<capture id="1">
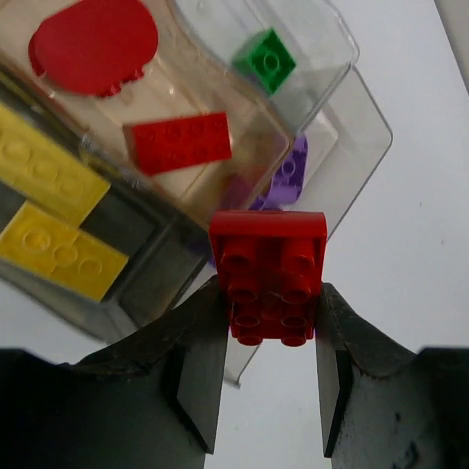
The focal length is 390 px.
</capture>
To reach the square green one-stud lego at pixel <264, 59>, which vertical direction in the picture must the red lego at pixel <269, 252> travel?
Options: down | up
up

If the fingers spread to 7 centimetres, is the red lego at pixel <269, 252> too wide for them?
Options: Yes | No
No

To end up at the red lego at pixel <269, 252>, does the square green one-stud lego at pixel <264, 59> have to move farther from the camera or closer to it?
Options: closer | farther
closer

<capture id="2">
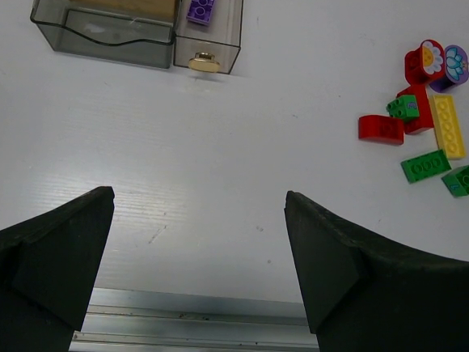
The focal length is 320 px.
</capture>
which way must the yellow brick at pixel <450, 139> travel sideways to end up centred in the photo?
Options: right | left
left

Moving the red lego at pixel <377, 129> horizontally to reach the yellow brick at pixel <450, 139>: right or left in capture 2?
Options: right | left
right

